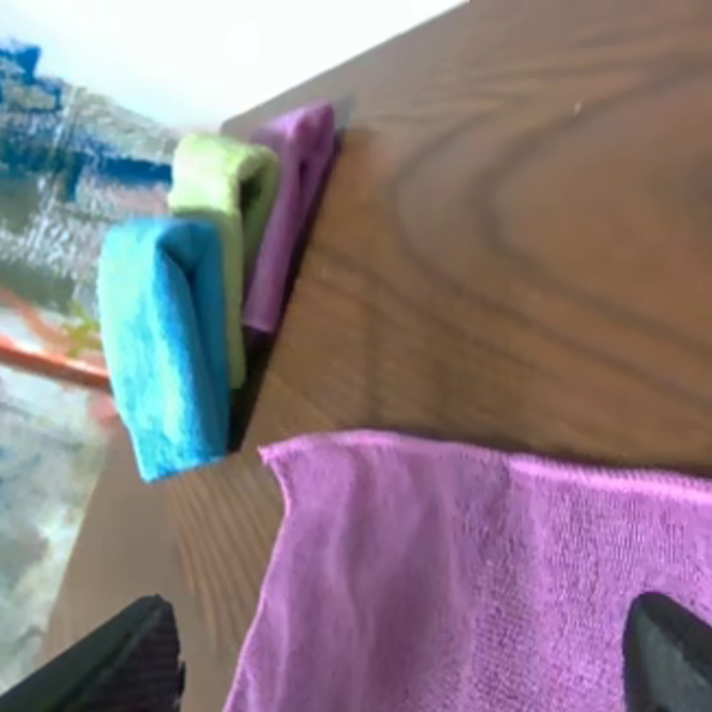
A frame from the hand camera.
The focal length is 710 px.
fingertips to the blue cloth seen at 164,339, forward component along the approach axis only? 12.6 inches.
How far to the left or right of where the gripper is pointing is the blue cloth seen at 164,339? Left by 5.4 inches.
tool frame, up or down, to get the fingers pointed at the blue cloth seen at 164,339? Down.
